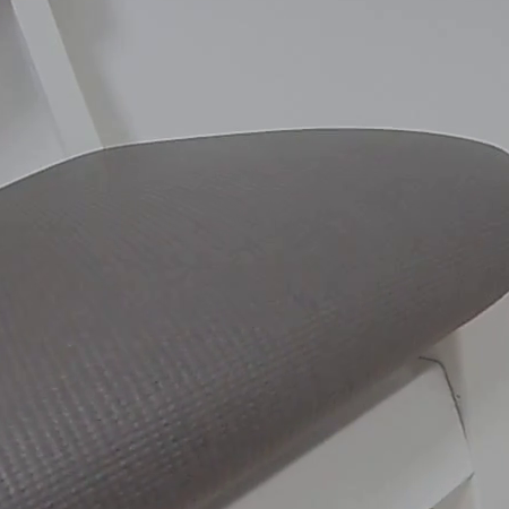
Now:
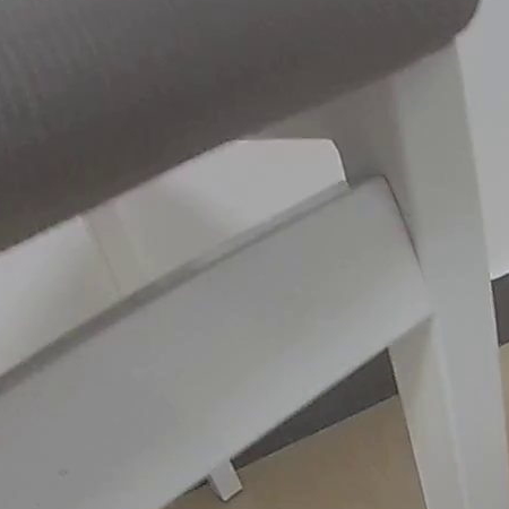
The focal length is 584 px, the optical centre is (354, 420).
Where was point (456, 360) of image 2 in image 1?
[489, 502]
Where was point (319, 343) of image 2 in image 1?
[381, 507]
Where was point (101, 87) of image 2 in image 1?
[250, 384]
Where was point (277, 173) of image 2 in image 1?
hidden
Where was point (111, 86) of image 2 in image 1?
[257, 382]
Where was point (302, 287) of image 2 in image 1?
[371, 466]
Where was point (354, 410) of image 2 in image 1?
hidden
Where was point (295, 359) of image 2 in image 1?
out of view
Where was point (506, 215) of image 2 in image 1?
out of view
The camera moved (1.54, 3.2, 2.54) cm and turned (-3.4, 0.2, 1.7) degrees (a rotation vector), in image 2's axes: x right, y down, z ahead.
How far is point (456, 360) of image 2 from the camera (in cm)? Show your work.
Match in image 1: (489, 502)
Lens distortion: small
Without the rotation = (489, 502) rotated by (3.4, -0.2, -1.7) degrees = (488, 463)
Disparity in y = 463 - 360 = 103 px
Pixels from centre = 463 - 420 = 43 px
Depth = (focal length * move down - pixels from centre * move ahead) / disparity = (584 * 3.2 - 43 * 2.54) / 103 = (1868.8 - 109.22) / 103 = 1759.58 / 103 = 17.1 cm
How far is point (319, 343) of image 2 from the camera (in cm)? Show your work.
Match in image 1: (381, 507)
Lens distortion: small
Without the rotation = (381, 507) rotated by (3.4, -0.2, -1.7) degrees = (381, 471)
Disparity in y = 471 - 343 = 128 px
Pixels from centre = 471 - 420 = 51 px
Depth = (focal length * move down - pixels from centre * move ahead) / disparity = (584 * 3.2 - 51 * 2.54) / 128 = (1868.8 - 129.54) / 128 = 1739.26 / 128 = 13.6 cm
